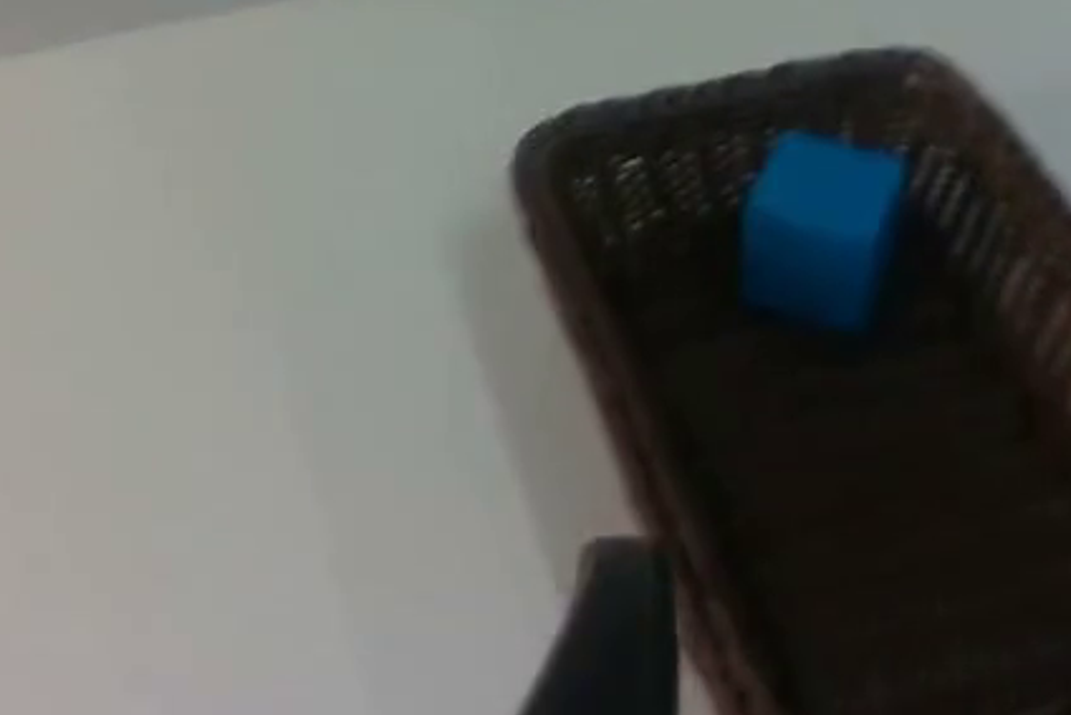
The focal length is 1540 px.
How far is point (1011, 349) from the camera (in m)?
0.585
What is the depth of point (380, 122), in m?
0.715
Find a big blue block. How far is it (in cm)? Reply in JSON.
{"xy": [822, 203], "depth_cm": 56.8}
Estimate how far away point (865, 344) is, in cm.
59.4
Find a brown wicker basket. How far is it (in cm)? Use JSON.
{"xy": [978, 536], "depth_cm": 53.0}
